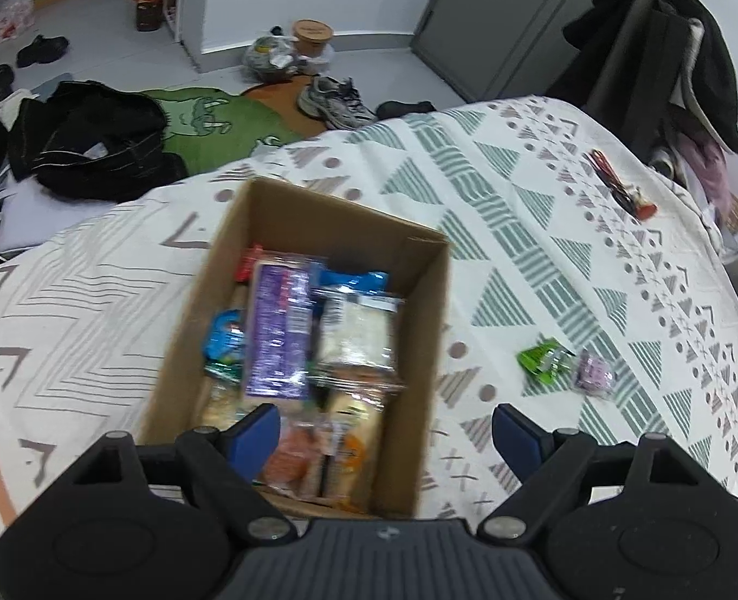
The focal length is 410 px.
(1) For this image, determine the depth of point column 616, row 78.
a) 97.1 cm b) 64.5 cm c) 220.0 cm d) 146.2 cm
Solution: b
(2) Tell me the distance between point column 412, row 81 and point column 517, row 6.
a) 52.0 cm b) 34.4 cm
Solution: a
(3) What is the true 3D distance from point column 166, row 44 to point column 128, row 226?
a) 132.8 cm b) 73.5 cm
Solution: a
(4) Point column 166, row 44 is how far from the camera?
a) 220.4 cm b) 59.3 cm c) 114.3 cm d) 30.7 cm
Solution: c
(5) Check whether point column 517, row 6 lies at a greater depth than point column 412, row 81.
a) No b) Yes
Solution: a
